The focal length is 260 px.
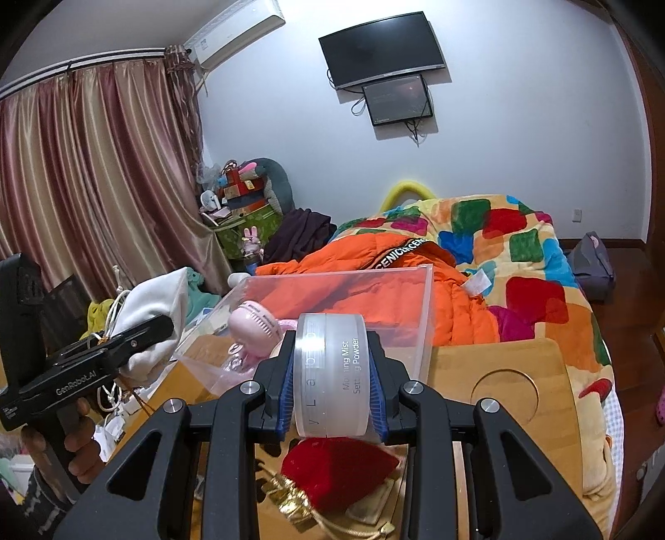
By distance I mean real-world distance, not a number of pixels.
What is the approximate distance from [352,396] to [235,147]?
2.273 m

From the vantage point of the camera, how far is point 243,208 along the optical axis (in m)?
1.733

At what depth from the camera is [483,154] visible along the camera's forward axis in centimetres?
126.1

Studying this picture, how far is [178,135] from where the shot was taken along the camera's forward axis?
5.314 feet

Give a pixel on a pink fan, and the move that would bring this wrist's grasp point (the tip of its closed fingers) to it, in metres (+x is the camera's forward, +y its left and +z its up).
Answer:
[253,324], offset (0.116, 0.074, -0.011)

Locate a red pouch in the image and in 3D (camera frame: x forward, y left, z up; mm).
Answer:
[333,473], at (146, -4, -143)

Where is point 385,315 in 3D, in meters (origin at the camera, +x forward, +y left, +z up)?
(0.290, -0.067, -0.045)

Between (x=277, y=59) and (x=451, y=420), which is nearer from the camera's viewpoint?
(x=451, y=420)

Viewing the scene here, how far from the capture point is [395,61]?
1101mm

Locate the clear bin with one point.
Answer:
[416, 315]

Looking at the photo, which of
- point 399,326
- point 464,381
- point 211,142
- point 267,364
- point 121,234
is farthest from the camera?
point 211,142

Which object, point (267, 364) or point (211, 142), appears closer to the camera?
point (267, 364)

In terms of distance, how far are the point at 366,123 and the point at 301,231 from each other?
0.954 m

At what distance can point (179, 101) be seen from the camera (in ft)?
5.020

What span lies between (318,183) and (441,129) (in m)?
0.963

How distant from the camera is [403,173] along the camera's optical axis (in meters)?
1.552

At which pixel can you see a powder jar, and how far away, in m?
[330, 374], 0.093 m

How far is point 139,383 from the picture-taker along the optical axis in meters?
0.144

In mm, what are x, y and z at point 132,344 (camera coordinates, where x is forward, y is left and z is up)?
(134, 133, -47)

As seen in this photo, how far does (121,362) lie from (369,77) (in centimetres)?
173.4

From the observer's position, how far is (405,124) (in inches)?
53.80
